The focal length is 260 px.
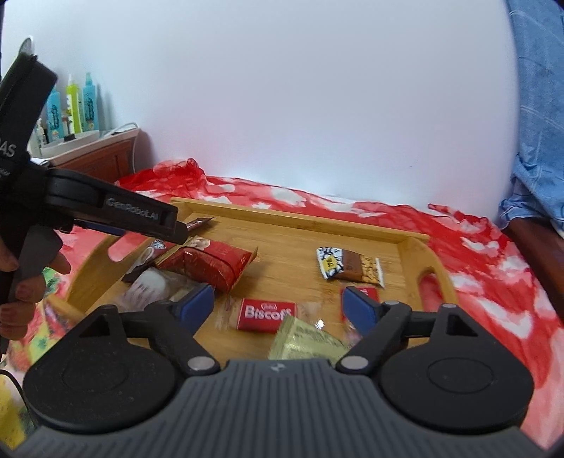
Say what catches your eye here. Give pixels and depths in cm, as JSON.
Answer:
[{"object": "red packet", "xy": [211, 264], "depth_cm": 22.9}, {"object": "Biscoff biscuit", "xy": [266, 313], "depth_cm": 21.1}, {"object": "nut chocolate bar", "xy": [352, 267], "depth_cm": 25.6}, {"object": "green-gold packet", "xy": [306, 340], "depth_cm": 17.7}]

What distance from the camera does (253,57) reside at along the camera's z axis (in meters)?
0.494

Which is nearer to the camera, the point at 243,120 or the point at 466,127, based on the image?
the point at 466,127

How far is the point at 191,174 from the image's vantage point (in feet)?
2.058

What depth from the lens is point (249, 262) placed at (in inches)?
10.36

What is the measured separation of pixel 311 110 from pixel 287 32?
185 mm

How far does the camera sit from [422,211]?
48.7 centimetres

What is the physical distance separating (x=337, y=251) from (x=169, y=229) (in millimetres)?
182

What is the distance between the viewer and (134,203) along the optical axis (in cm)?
13.5

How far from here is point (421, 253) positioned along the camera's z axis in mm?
271

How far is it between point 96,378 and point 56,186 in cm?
10.3

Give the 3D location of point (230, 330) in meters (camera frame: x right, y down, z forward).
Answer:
(-0.040, 0.087, 0.201)

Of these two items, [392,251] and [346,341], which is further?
[392,251]

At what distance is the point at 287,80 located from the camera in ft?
1.648

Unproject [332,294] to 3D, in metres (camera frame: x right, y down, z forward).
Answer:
(0.052, 0.067, 0.243)

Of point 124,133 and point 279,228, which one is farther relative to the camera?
point 124,133

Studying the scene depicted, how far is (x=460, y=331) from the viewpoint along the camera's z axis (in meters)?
0.068

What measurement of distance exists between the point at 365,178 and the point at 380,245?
271 mm
